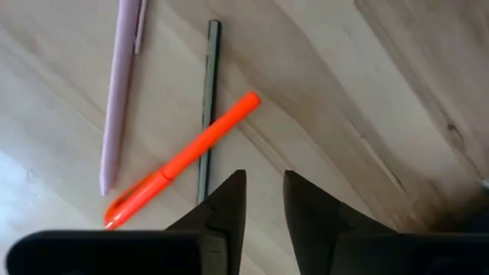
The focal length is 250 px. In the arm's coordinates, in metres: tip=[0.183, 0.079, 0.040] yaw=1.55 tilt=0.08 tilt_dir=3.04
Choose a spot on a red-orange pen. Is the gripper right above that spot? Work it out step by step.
Red-orange pen: pixel (184, 159)
Where the gripper would land: (261, 144)
Offset right in the image ≈ -0.049 m
Offset up in the image ≈ -0.006 m
Image right, in the arm's axes = (cos(yaw), sin(yaw)) = (cos(1.55), sin(1.55)) = (0.021, 1.000)
Image up, in the arm's axes = (-sin(yaw), cos(yaw)) = (-1.000, 0.021)
Move = offset right × image right + offset up × image up = -0.049 × (0.021, 1.000) + (-0.006) × (-1.000, 0.021) = (0.005, -0.049) m
Goal = tip + move = (0.183, 0.079) + (0.005, -0.049) = (0.188, 0.030) m
Distance to move = √(0.005² + (-0.049)²) = 0.049 m
Lined up (within 0.02 m)? 0.049 ≥ 0.02, so no
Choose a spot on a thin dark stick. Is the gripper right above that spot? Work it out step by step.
Thin dark stick: pixel (207, 107)
Where the gripper would land: (261, 144)
Offset right in the image ≈ -0.034 m
Offset up in the image ≈ 0.026 m
Image right, in the arm's axes = (cos(yaw), sin(yaw)) = (cos(1.55), sin(1.55)) = (0.021, 1.000)
Image up, in the arm's axes = (-sin(yaw), cos(yaw)) = (-1.000, 0.021)
Move = offset right × image right + offset up × image up = -0.034 × (0.021, 1.000) + 0.026 × (-1.000, 0.021) = (-0.027, -0.033) m
Goal = tip + move = (0.183, 0.079) + (-0.027, -0.033) = (0.156, 0.046) m
Distance to move = √((-0.027)² + (-0.033)²) = 0.043 m
Lined up (within 0.02 m)? 0.043 ≥ 0.02, so no
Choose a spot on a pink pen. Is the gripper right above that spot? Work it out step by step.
Pink pen: pixel (118, 91)
Where the gripper would land: (261, 144)
Offset right in the image ≈ -0.088 m
Offset up in the image ≈ 0.036 m
Image right, in the arm's axes = (cos(yaw), sin(yaw)) = (cos(1.55), sin(1.55)) = (0.021, 1.000)
Image up, in the arm's axes = (-sin(yaw), cos(yaw)) = (-1.000, 0.021)
Move = offset right × image right + offset up × image up = -0.088 × (0.021, 1.000) + 0.036 × (-1.000, 0.021) = (-0.038, -0.087) m
Goal = tip + move = (0.183, 0.079) + (-0.038, -0.087) = (0.145, -0.008) m
Distance to move = √((-0.038)² + (-0.087)²) = 0.095 m
Lined up (within 0.02 m)? 0.095 ≥ 0.02, so no
